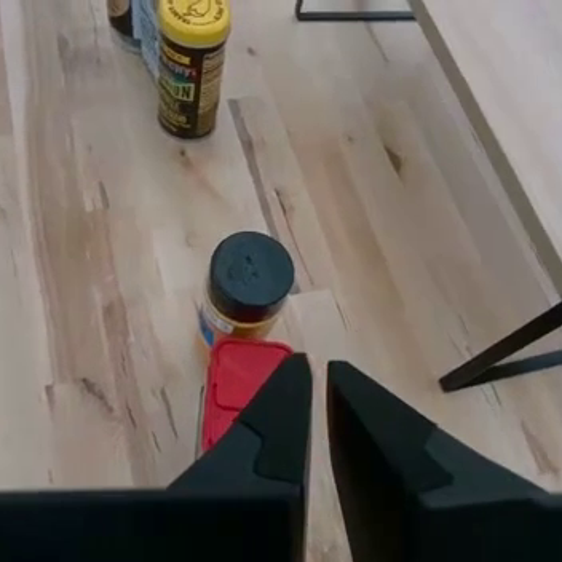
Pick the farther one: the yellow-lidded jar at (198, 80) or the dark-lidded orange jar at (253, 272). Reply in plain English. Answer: Measured from the camera, the farther of the yellow-lidded jar at (198, 80) and the dark-lidded orange jar at (253, 272) is the yellow-lidded jar.
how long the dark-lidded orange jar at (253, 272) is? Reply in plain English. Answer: The longest visible dimension of the dark-lidded orange jar at (253, 272) is 5.9 cm.
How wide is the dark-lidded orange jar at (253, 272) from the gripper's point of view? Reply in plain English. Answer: To fit around the dark-lidded orange jar at (253, 272), the fingers should spread 4.0 cm.
